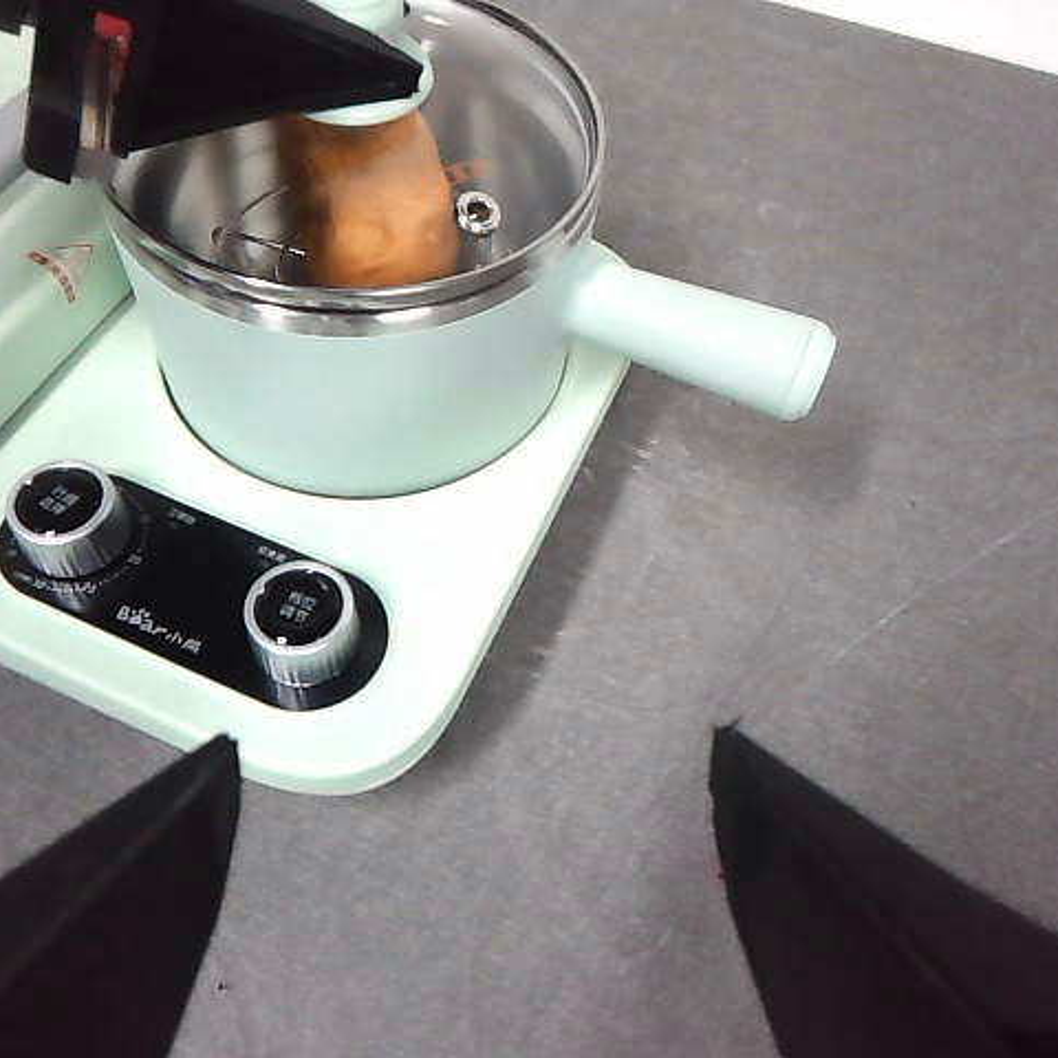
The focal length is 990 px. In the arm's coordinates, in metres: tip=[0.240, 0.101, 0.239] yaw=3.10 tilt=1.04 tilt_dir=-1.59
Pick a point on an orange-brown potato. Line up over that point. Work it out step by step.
Orange-brown potato: pixel (369, 199)
Where the gripper would land: below the image
Offset right in the image ≈ -0.035 m
Offset up in the image ≈ 0.217 m
Image right, in the arm's axes = (cos(yaw), sin(yaw)) = (cos(3.10), sin(3.10)) = (-0.999, 0.042)
Image up, in the arm's axes = (-sin(yaw), cos(yaw)) = (-0.042, -0.999)
Move = offset right · image right + offset up · image up = -0.035 · (-0.999, 0.042) + 0.217 · (-0.042, -0.999) = (0.026, -0.218) m
Target = tip + move = (0.240, 0.101) + (0.026, -0.218) = (0.266, -0.117) m
Length of the move = √(0.026² + (-0.218)²) = 0.220 m
Lined up to begin with (within 0.02 m)? 0.220 ≥ 0.02, so no
